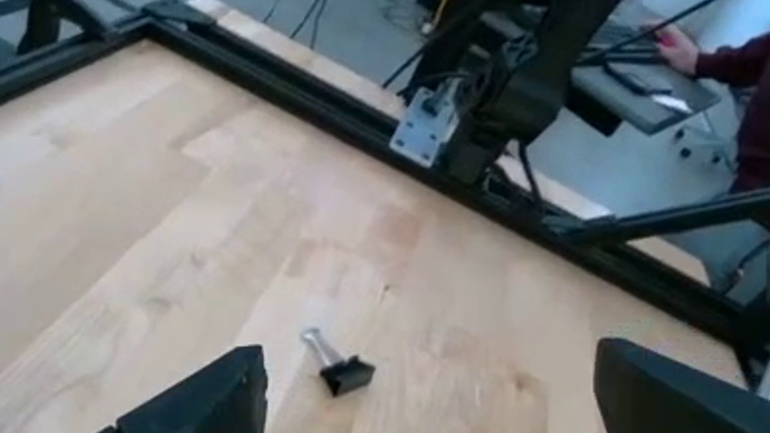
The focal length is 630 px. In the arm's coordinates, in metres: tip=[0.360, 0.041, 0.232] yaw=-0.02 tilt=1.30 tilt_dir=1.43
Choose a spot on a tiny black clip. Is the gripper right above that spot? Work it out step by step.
Tiny black clip: at (341, 368)
Spot straight below the gripper: below the picture
Gap right in the picture ≈ 0.066 m
Gap up in the picture ≈ 0.211 m
Picture right, in the arm's axes = (cos(yaw), sin(yaw)) = (cos(-0.02), sin(-0.02)) = (1.000, -0.020)
Picture up, in the arm's axes = (-sin(yaw), cos(yaw)) = (0.020, 1.000)
Move = gap right × picture right + gap up × picture up = 0.066 × (1.000, -0.020) + 0.211 × (0.020, 1.000) = (0.070, 0.210) m
New position = tip + move = (0.360, 0.041) + (0.070, 0.210) = (0.430, 0.251) m
Length of the move = √(0.070² + 0.210²) = 0.221 m
Lined up (within 0.02 m)? 0.221 ≥ 0.02, so no
